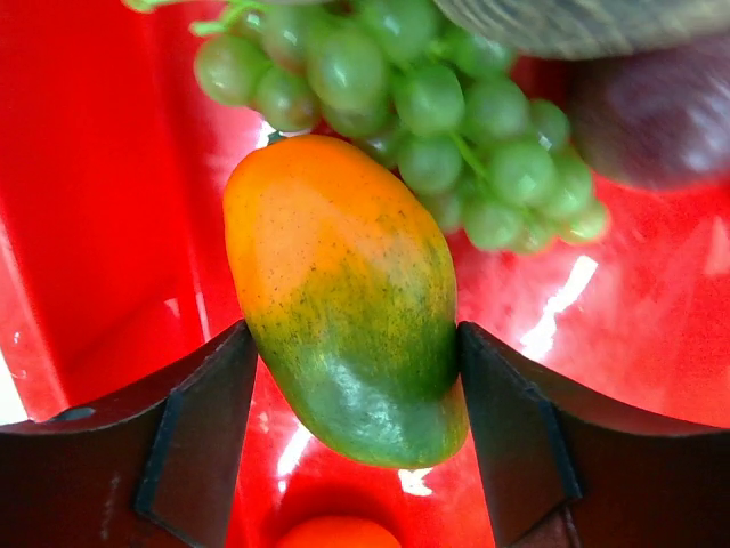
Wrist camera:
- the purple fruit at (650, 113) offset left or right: Right: 74 millimetres
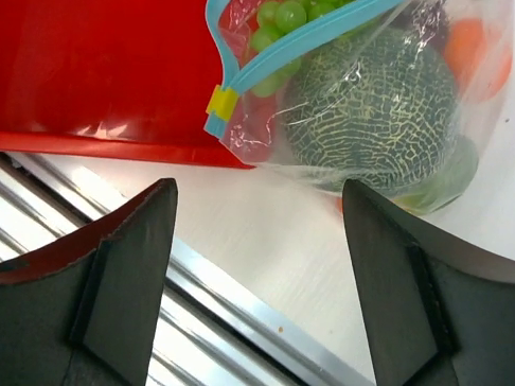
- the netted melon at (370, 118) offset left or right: Right: 64 millimetres
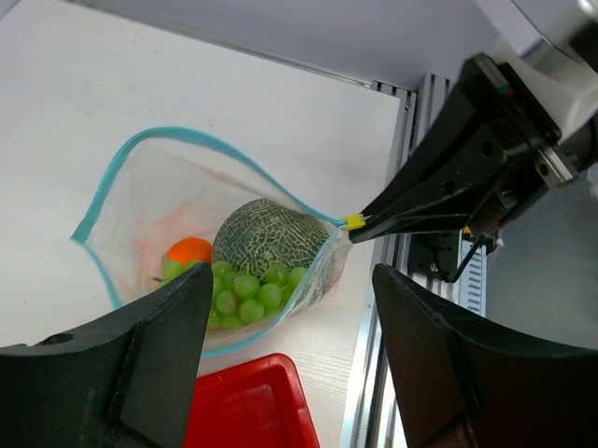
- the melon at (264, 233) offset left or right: Left: 30 millimetres
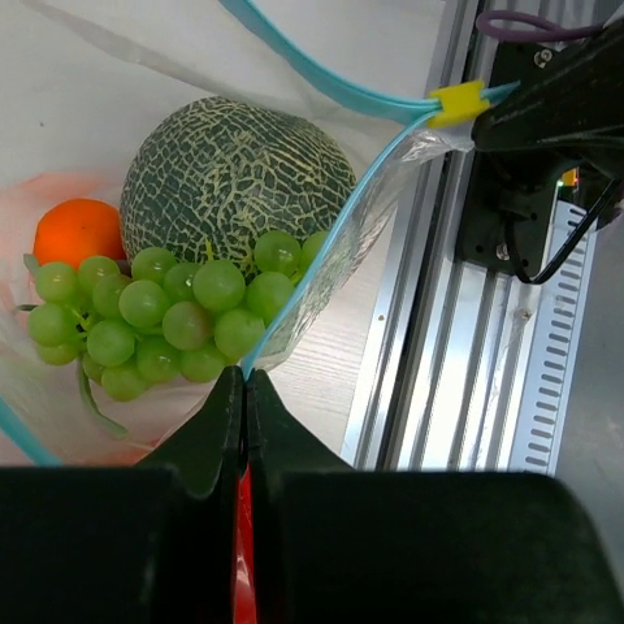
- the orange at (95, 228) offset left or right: Left: 90 millimetres
